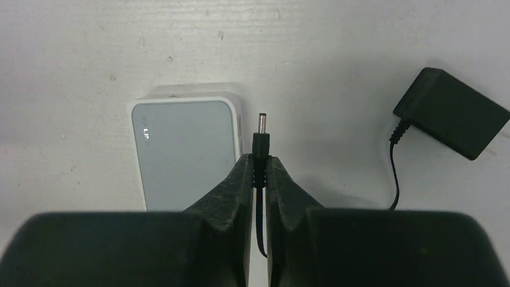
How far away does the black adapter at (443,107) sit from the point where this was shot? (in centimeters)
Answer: Close to 17.0 cm.
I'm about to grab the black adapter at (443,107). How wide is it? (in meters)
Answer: The black adapter at (443,107): about 0.035 m.
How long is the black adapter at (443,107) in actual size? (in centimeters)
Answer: About 5.5 cm.
